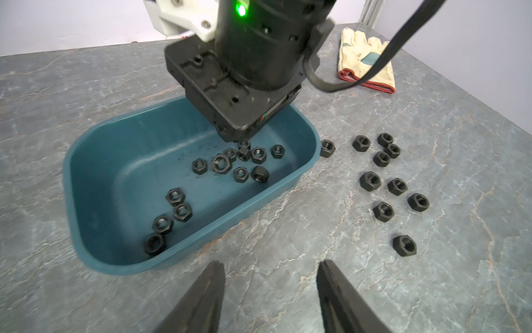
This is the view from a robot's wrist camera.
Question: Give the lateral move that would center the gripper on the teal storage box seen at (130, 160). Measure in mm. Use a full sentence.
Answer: I need to move sideways to line up with the teal storage box seen at (130, 160), and the move is 177 millimeters left.

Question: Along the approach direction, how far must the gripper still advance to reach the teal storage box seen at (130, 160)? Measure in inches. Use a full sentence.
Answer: The teal storage box seen at (130, 160) lies ahead of the gripper tips, along the gripper axis, by 6 inches.

